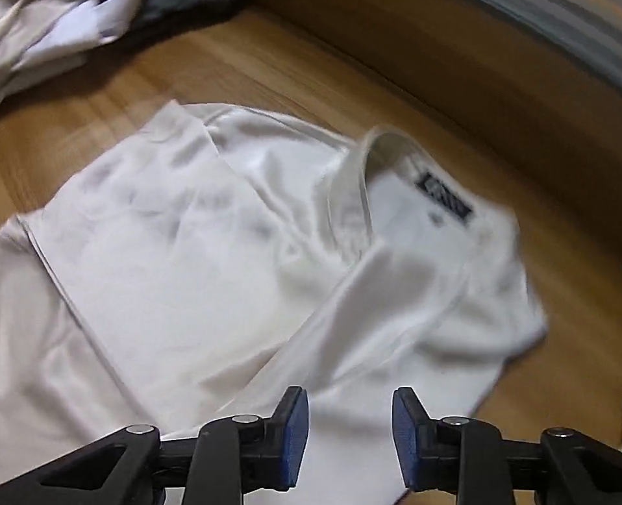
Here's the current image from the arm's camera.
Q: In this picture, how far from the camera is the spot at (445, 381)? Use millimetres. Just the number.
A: 290
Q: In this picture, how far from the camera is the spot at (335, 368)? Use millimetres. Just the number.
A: 287
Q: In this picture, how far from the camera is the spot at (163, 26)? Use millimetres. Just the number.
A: 526
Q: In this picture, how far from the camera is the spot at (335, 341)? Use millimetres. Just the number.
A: 293
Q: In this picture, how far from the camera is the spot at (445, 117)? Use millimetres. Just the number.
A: 425
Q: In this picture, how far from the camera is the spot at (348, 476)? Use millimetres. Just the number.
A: 255
